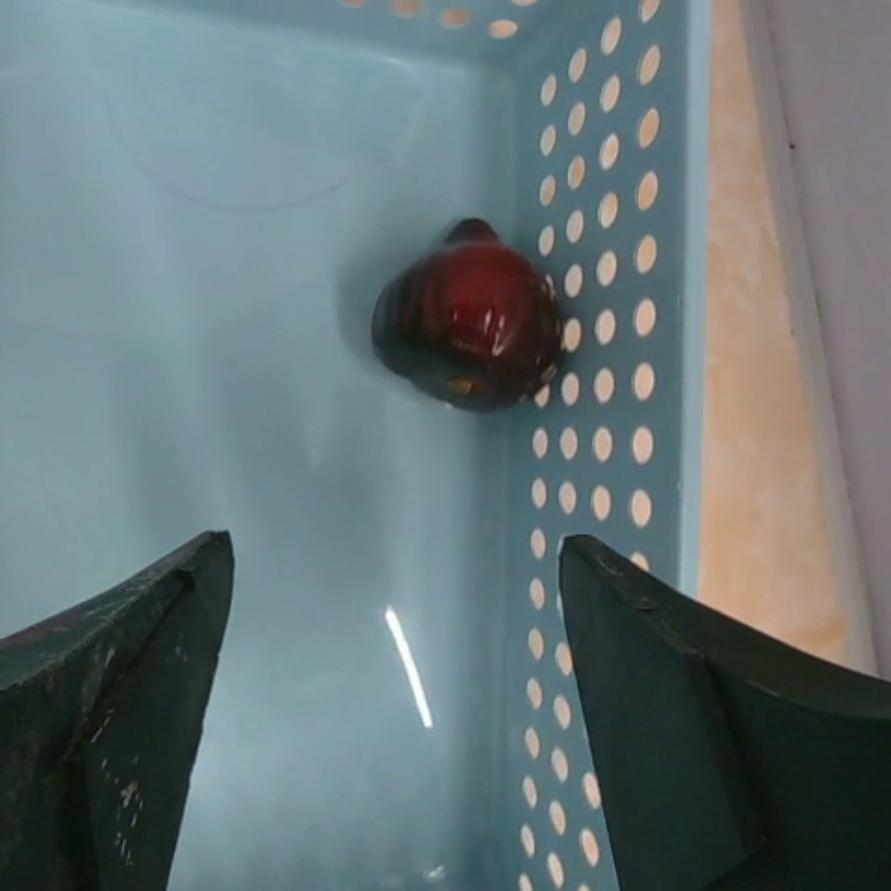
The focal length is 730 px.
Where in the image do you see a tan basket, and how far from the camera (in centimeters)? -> not visible
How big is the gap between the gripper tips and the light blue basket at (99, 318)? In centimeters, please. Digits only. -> 11
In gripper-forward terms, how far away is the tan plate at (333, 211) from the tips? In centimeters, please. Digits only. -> not in view
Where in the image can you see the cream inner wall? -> not in the image
